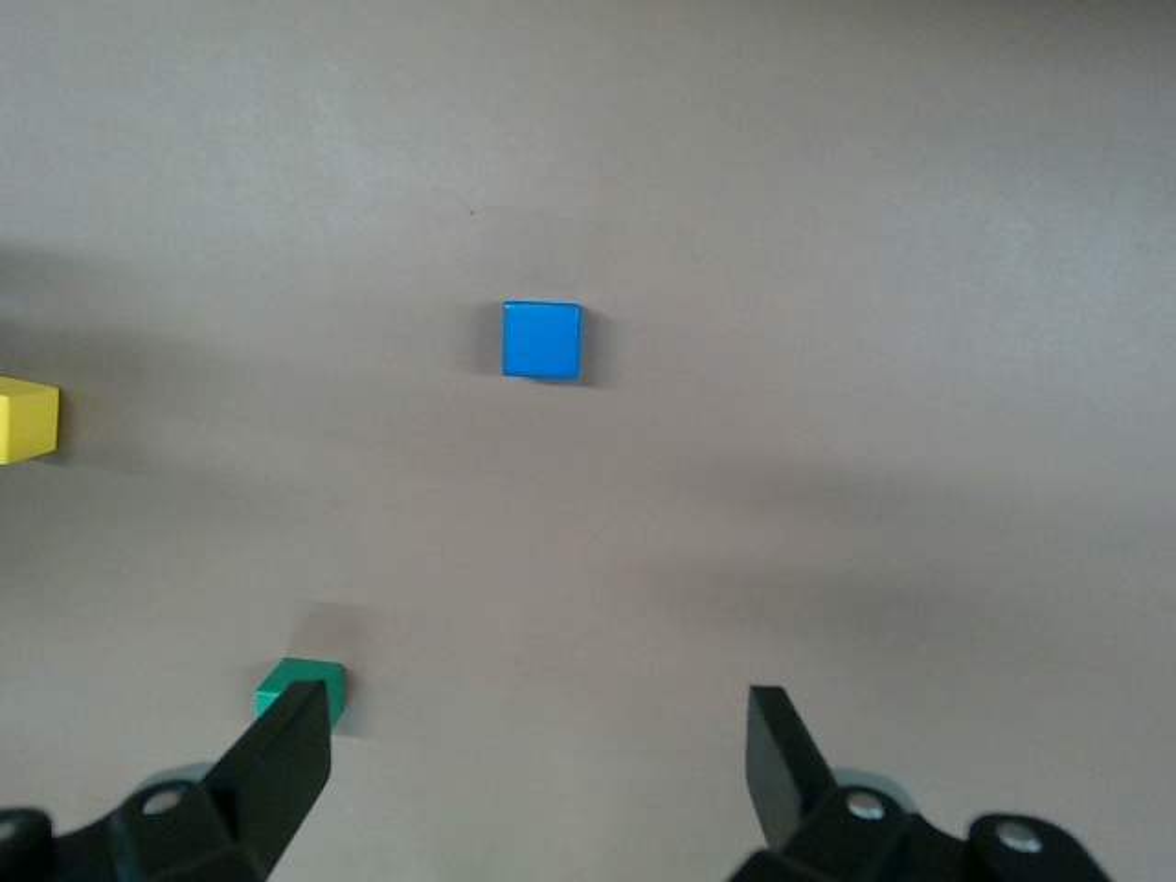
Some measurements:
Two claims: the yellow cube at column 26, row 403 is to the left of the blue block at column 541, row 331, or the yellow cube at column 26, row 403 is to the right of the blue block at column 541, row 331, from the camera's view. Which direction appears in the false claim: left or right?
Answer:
Right
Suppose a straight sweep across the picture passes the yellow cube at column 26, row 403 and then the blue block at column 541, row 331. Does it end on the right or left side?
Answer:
Right
